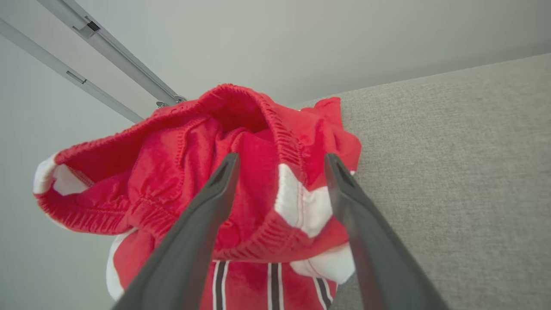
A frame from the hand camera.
the garment at (181, 172) distance from viewpoint: 13.4 cm
the point at (393, 42) distance from lens: 41.2 cm
measured distance the point at (393, 42) to the point at (380, 54): 3.2 cm
lens-to-point at (189, 16) distance: 42.2 cm
the point at (170, 36) depth value: 46.7 cm
3D distance between the garment at (181, 172) and the point at (108, 94): 52.0 cm
